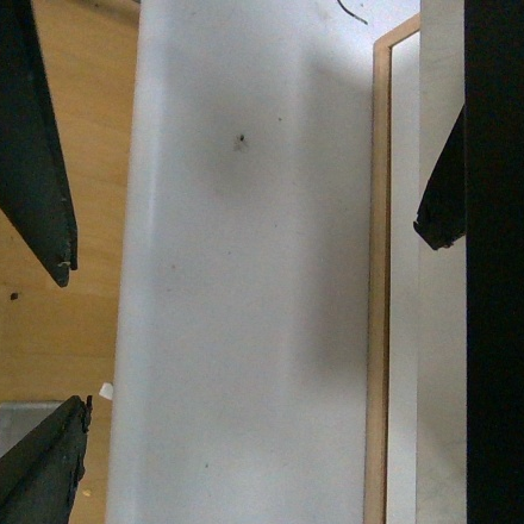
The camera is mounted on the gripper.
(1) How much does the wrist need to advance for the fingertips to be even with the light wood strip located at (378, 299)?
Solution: 18.2 cm ahead.
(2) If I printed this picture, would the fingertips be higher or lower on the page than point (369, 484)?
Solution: The fingertips are higher in the picture.
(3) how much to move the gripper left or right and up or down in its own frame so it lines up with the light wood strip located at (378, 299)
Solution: Shift 9.0 cm right and 8.5 cm down.
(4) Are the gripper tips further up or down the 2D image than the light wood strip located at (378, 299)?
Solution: In the 2D image, the gripper tips appear further down.
